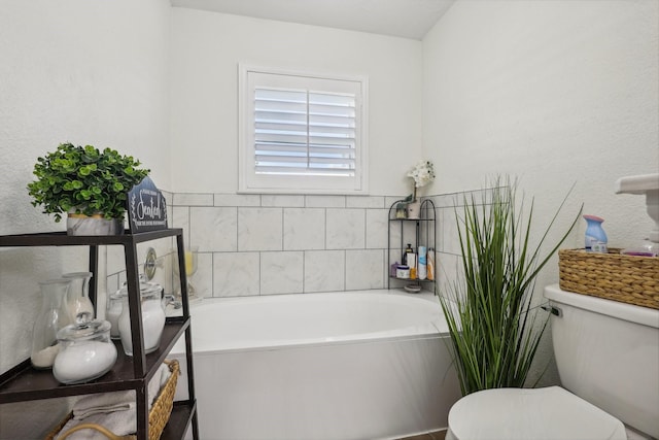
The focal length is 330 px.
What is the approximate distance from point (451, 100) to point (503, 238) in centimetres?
134

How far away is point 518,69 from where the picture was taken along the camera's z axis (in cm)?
165

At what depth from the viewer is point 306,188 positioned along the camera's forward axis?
233 cm

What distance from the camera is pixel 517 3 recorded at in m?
1.65

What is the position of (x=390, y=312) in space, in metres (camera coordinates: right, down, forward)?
(0.42, 0.64, 2.24)

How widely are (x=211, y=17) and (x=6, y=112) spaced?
187 centimetres

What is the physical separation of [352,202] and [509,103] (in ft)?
3.80

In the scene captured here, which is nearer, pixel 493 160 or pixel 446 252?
pixel 493 160

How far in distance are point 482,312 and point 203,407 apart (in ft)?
3.88

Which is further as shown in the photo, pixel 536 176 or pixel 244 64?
pixel 244 64

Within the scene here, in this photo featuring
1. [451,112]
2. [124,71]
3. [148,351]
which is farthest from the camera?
[451,112]

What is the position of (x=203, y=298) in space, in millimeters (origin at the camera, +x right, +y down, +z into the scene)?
(-845, 524, 2180)

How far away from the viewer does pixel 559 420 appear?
91cm

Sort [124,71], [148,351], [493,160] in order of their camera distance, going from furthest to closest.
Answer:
[493,160], [124,71], [148,351]

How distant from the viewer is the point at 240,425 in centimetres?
135

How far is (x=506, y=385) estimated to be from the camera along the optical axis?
49.6 inches

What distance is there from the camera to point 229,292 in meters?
2.23

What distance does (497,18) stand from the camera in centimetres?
179

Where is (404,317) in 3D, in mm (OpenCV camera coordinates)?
(499, 654, 2176)

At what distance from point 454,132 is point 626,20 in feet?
3.47

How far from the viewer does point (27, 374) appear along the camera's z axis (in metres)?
0.68

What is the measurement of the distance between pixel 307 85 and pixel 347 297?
1.54 metres
